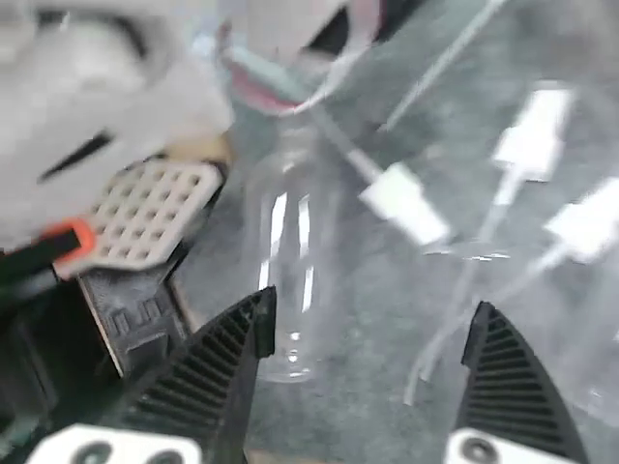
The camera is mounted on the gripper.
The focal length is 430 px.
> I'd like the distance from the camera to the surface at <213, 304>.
21 cm
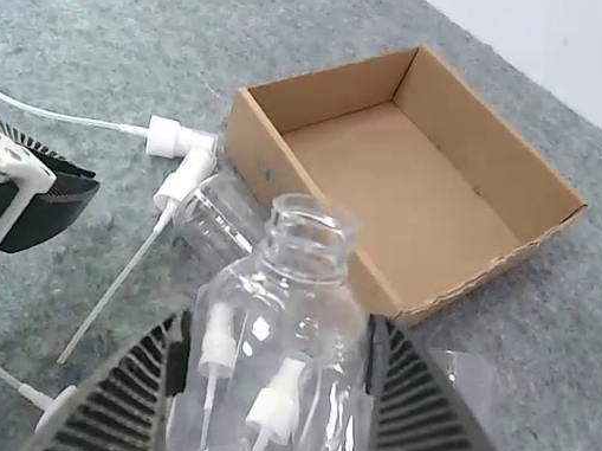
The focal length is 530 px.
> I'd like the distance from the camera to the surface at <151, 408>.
9 cm
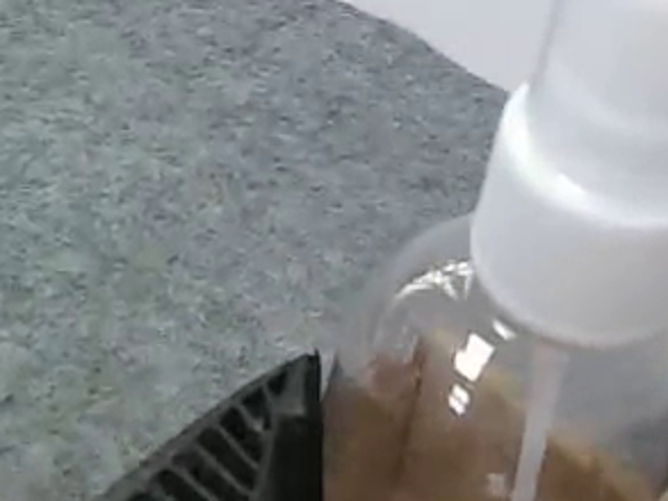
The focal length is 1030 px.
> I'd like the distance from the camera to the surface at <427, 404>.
12 cm
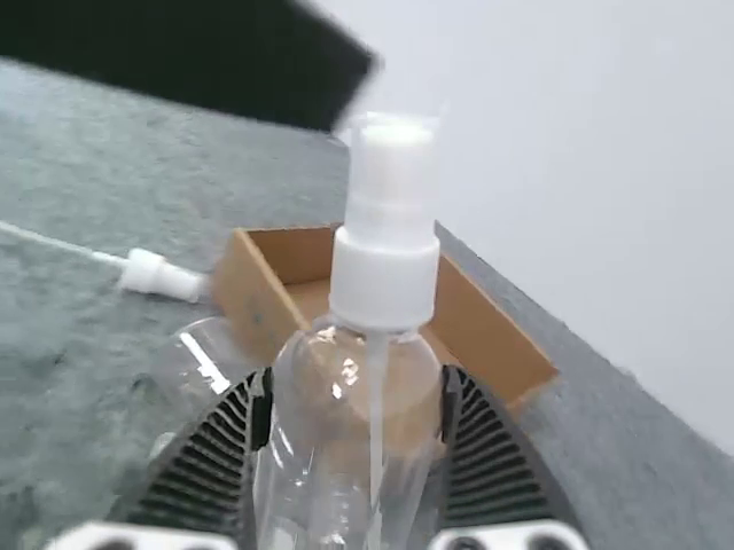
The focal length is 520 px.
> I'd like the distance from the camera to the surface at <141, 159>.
39 cm
